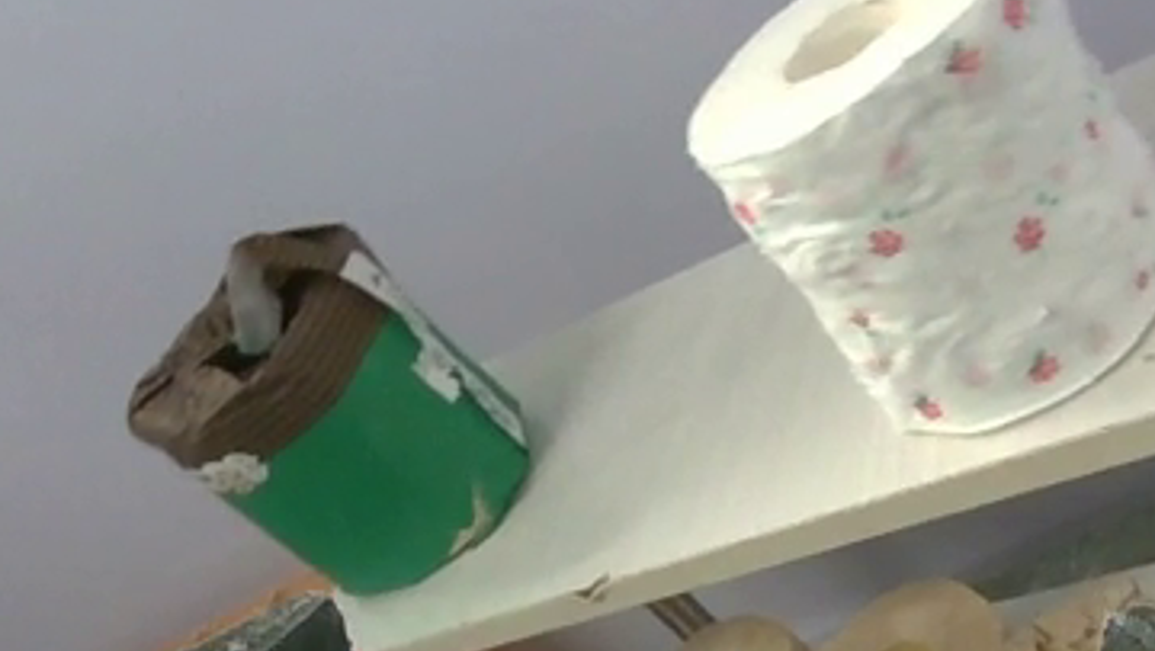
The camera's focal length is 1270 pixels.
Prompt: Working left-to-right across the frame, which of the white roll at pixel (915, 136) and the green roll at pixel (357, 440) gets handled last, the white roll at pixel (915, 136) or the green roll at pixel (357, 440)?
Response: the white roll

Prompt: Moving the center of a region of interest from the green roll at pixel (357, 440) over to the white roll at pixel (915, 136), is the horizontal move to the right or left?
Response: right

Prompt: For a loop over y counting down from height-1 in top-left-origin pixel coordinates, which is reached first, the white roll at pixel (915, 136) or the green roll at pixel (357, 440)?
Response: the green roll

